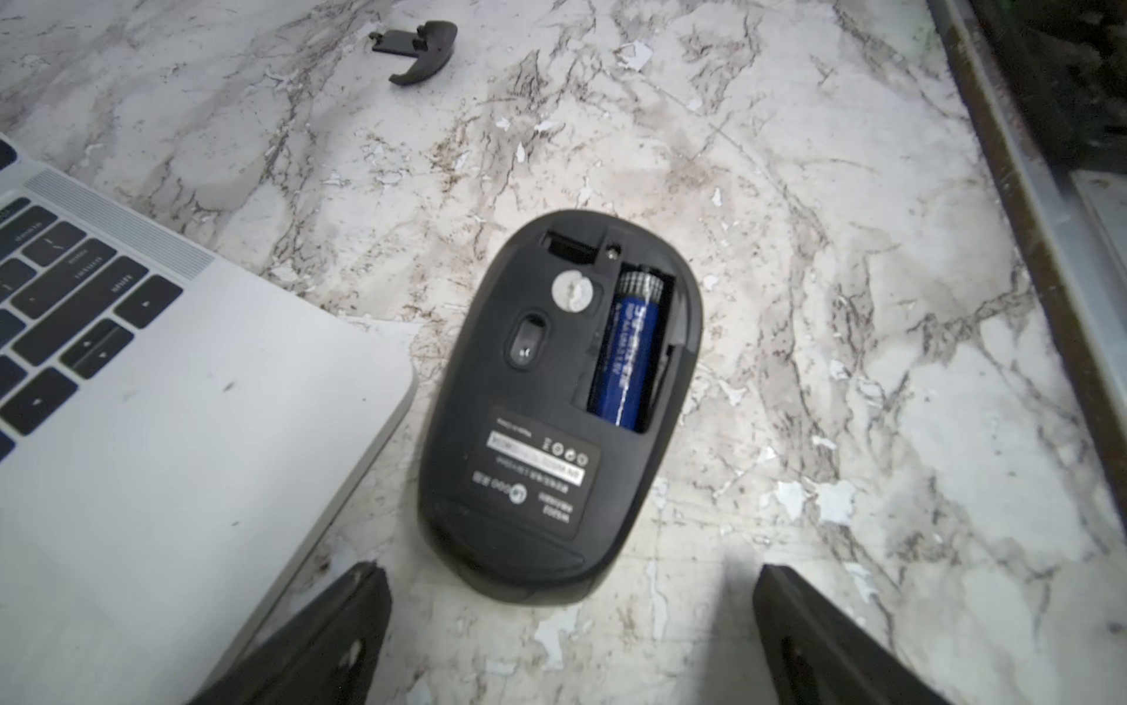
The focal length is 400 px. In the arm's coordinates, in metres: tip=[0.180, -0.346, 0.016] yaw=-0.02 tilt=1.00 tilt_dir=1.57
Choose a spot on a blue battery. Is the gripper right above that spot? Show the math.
Blue battery: at (635, 309)
Spot straight below the gripper: (569, 583)
Error right in the picture ~ 0.019 m
Error up in the picture ~ 0.061 m
Picture right, in the arm's axes = (cos(yaw), sin(yaw)) = (cos(-0.02), sin(-0.02)) = (1.000, -0.020)
Picture up, in the arm's axes = (-sin(yaw), cos(yaw)) = (0.020, 1.000)
Move = error right * picture right + error up * picture up = 0.019 * (1.000, -0.020) + 0.061 * (0.020, 1.000) = (0.020, 0.061) m
New position = tip + move = (0.180, -0.346) + (0.020, 0.061) = (0.200, -0.285) m
Distance to move = sqrt(0.020**2 + 0.061**2) = 0.064 m
Lined up (within 0.02 m)? 0.064 >= 0.02, so no
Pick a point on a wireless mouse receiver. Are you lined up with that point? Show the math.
Wireless mouse receiver: at (573, 358)
Spot straight below the gripper: (569, 583)
Error right in the picture ~ 0.002 m
Error up in the picture ~ 0.049 m
Picture right, in the arm's axes = (cos(yaw), sin(yaw)) = (cos(-0.02), sin(-0.02)) = (1.000, -0.020)
Picture up, in the arm's axes = (-sin(yaw), cos(yaw)) = (0.020, 1.000)
Move = error right * picture right + error up * picture up = 0.002 * (1.000, -0.020) + 0.049 * (0.020, 1.000) = (0.003, 0.049) m
New position = tip + move = (0.180, -0.346) + (0.003, 0.049) = (0.183, -0.297) m
Distance to move = sqrt(0.003**2 + 0.049**2) = 0.049 m
Lined up (within 0.02 m)? 0.049 >= 0.02, so no
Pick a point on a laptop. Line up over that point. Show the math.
Laptop: at (201, 409)
Spot straight below the gripper: (569, 583)
Error right in the picture ~ -0.110 m
Error up in the picture ~ 0.043 m
Picture right, in the arm's axes = (cos(yaw), sin(yaw)) = (cos(-0.02), sin(-0.02)) = (1.000, -0.020)
Picture up, in the arm's axes = (-sin(yaw), cos(yaw)) = (0.020, 1.000)
Move = error right * picture right + error up * picture up = -0.110 * (1.000, -0.020) + 0.043 * (0.020, 1.000) = (-0.109, 0.045) m
New position = tip + move = (0.180, -0.346) + (-0.109, 0.045) = (0.071, -0.301) m
Distance to move = sqrt((-0.109)**2 + 0.045**2) = 0.118 m
Lined up already (within 0.02 m)? 0.118 >= 0.02, so no
